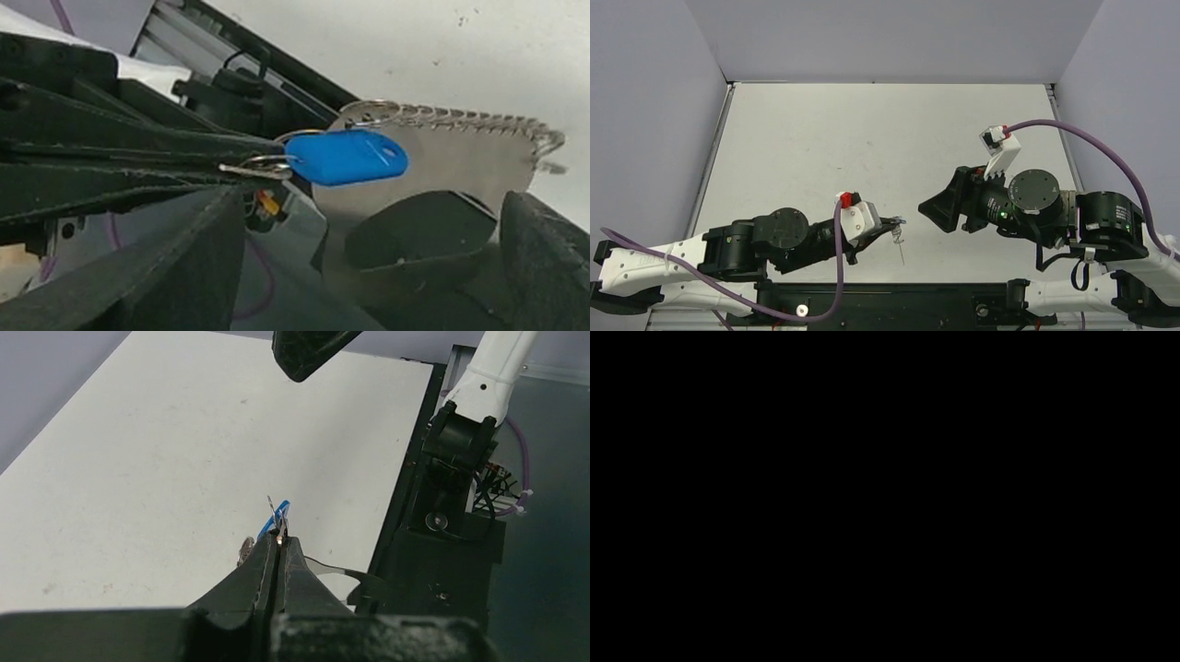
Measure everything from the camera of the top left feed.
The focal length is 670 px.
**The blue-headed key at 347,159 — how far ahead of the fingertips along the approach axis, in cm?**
About 5.1 cm

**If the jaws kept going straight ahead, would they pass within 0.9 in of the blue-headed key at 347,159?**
No

